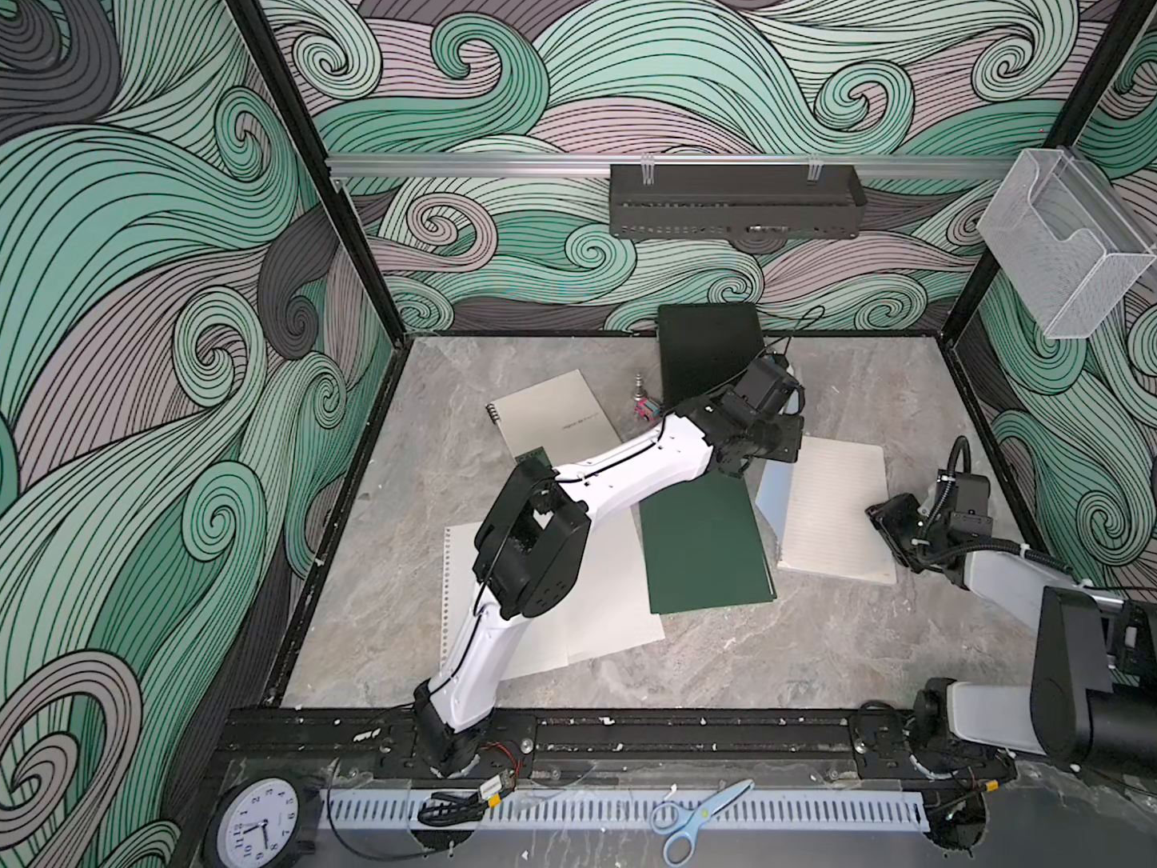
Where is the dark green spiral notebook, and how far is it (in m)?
(704, 545), 0.931 m
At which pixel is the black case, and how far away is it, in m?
(700, 342), 1.166 m
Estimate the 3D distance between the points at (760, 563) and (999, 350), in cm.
64.2
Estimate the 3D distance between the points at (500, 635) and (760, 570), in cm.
47.3
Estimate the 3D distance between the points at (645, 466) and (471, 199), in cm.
69.0
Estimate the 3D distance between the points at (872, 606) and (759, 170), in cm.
71.0
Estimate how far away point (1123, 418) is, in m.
0.837
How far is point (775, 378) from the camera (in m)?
0.680
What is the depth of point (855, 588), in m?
0.887
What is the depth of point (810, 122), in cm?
93.4
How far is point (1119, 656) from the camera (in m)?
0.473
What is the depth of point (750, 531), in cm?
94.7
